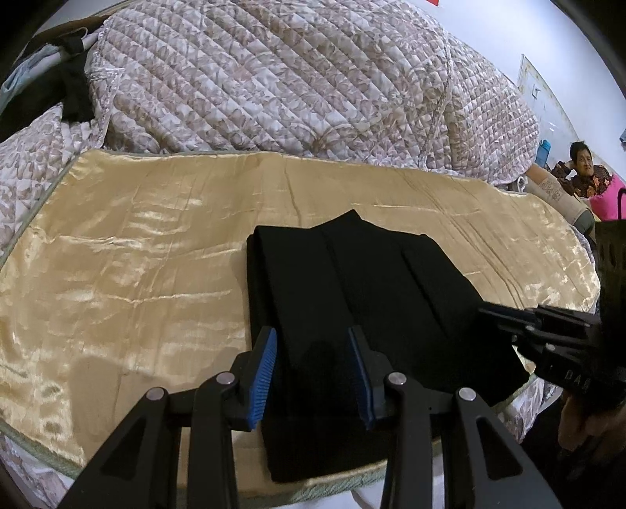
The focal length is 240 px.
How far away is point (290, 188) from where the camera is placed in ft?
1.089

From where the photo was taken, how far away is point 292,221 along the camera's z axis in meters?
0.271

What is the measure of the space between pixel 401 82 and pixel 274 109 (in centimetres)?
28.0

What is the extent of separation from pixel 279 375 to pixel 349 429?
5.1cm

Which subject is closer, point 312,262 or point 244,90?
point 312,262

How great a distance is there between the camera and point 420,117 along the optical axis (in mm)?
453

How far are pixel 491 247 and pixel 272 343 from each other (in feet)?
1.258

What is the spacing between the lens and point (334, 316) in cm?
15.5

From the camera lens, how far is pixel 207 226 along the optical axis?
0.254m

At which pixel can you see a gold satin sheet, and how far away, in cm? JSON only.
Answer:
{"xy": [137, 255], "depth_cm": 20.4}

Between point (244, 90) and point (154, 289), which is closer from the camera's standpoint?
point (154, 289)

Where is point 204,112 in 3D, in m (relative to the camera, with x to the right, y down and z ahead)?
(-0.202, -0.301, 0.359)

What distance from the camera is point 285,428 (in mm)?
107

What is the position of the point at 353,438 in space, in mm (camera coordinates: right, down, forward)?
(24, 92, 106)

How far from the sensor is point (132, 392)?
109 mm

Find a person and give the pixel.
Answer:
(583,168)

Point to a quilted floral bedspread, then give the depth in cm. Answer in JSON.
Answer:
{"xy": [273, 78], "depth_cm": 36.7}

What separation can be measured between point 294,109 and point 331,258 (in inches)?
14.90

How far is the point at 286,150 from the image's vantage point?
44.5cm

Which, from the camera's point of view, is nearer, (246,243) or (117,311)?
(117,311)
